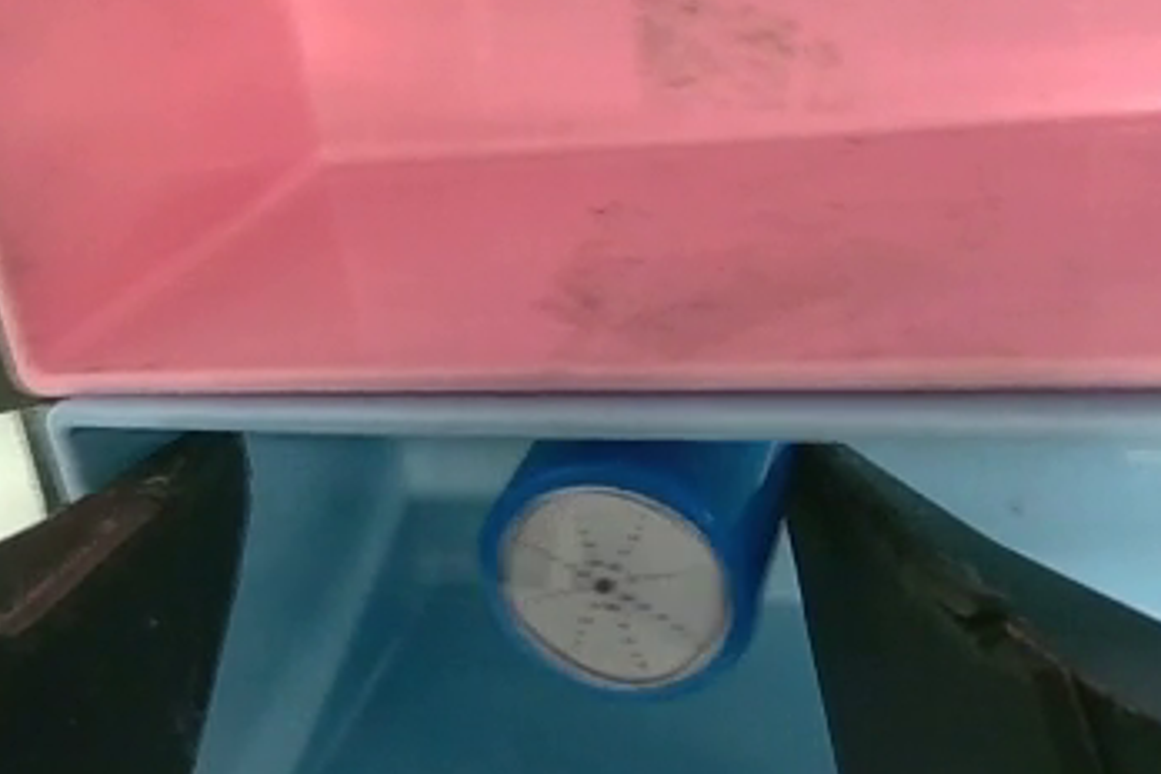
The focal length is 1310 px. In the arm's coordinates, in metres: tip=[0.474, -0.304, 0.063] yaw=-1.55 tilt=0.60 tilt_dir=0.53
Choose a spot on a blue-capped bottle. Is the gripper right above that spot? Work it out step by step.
Blue-capped bottle: pixel (625, 565)
Going straight down, the gripper lands at: (608, 331)
Gap right in the picture ~ 0.020 m
Gap up in the picture ~ 0.005 m, ignoring height (the point only appears below the landing spot because of the viewpoint)
Picture right, in the arm's axes = (cos(yaw), sin(yaw)) = (cos(-1.55), sin(-1.55)) = (0.021, -1.000)
Picture up, in the arm's axes = (-sin(yaw), cos(yaw)) = (1.000, 0.021)
Move = gap right * picture right + gap up * picture up = 0.020 * (0.021, -1.000) + 0.005 * (1.000, 0.021) = (0.005, -0.020) m
Target = tip + move = (0.474, -0.304) + (0.005, -0.020) = (0.479, -0.324) m
Distance to move = sqrt(0.005**2 + (-0.020)**2) = 0.021 m
Lined up (within 0.02 m)? 0.021 >= 0.02, so no
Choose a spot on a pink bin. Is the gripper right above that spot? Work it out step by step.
Pink bin: pixel (795, 215)
Going straight down, the gripper lands at: (608, 331)
Gap right in the picture ~ 0.029 m
Gap up in the picture ~ 0.028 m
Picture right, in the arm's axes = (cos(yaw), sin(yaw)) = (cos(-1.55), sin(-1.55)) = (0.021, -1.000)
Picture up, in the arm's axes = (-sin(yaw), cos(yaw)) = (1.000, 0.021)
Move = gap right * picture right + gap up * picture up = 0.029 * (0.021, -1.000) + 0.028 * (1.000, 0.021) = (0.029, -0.028) m
Target = tip + move = (0.474, -0.304) + (0.029, -0.028) = (0.503, -0.332) m
Distance to move = sqrt(0.029**2 + (-0.028)**2) = 0.040 m
Lined up (within 0.02 m)? 0.040 >= 0.02, so no
